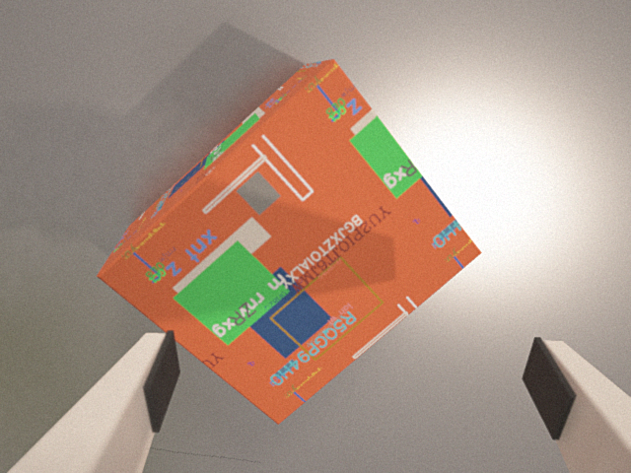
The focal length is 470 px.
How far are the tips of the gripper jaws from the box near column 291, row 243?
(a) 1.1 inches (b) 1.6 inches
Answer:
(b)
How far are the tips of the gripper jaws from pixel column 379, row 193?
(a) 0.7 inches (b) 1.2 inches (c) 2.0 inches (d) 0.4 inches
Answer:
(c)
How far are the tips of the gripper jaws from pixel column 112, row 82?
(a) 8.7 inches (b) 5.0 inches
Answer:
(b)
